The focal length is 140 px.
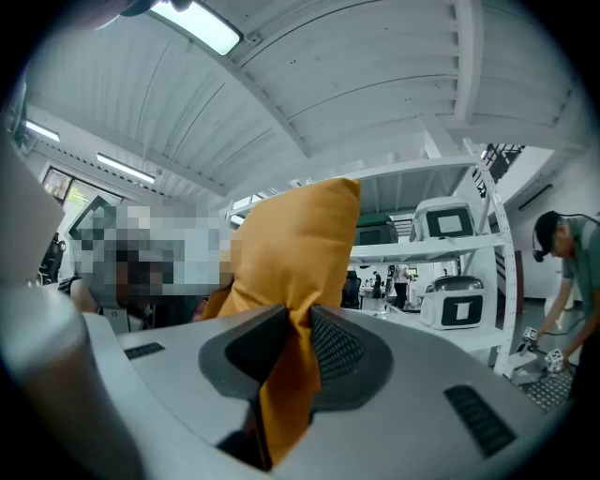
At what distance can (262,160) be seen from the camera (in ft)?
6.352

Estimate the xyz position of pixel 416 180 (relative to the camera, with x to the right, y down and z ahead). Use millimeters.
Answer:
(680, -334, 664)

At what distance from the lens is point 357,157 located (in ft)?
4.754

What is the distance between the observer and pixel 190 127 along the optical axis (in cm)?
125.2

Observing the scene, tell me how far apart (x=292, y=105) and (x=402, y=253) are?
5.299 ft

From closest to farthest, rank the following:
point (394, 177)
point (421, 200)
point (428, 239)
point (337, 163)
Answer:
1. point (428, 239)
2. point (394, 177)
3. point (421, 200)
4. point (337, 163)

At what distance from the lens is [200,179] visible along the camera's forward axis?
2.225 meters

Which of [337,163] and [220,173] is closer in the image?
[337,163]

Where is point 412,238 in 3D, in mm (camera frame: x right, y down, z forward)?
(603, 8, 648)

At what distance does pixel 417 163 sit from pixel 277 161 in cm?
185.0

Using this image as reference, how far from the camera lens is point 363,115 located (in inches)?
45.15

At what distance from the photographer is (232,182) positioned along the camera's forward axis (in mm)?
2481

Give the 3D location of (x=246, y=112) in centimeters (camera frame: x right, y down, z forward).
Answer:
(-59.7, -135.0, 118.7)

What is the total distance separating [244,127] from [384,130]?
160.0cm

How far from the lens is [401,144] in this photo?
45.11 inches

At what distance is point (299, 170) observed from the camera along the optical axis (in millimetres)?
1780

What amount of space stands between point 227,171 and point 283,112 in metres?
1.461

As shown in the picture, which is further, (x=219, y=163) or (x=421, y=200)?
(x=219, y=163)

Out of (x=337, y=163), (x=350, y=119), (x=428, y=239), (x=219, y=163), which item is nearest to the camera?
(x=428, y=239)

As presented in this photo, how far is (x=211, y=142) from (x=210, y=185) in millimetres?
1074

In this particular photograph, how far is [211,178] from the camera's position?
235.1cm

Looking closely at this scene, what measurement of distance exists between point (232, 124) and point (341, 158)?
4.493 ft

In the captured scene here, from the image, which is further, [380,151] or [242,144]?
[242,144]
